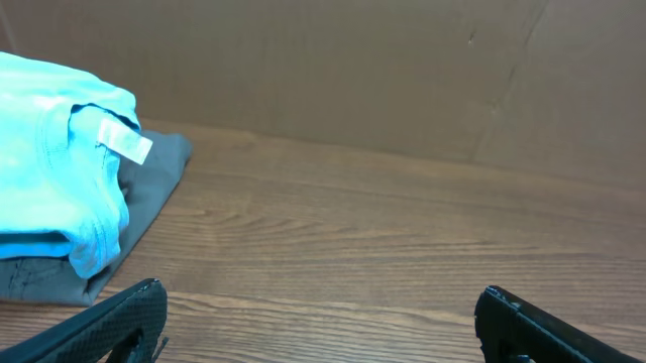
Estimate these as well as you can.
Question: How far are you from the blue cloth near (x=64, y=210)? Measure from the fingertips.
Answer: 234mm.

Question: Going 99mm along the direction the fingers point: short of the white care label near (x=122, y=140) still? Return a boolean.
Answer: True

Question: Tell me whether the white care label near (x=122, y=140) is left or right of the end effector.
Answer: Left.

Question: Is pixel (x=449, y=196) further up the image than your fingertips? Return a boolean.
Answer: True.

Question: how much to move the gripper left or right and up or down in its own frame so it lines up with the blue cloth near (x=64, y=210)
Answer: Left: 188mm, then down: 49mm.

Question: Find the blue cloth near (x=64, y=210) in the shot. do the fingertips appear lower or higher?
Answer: Lower.

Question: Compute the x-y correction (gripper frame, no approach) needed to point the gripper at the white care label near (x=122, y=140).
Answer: Left: 191mm, then down: 28mm.

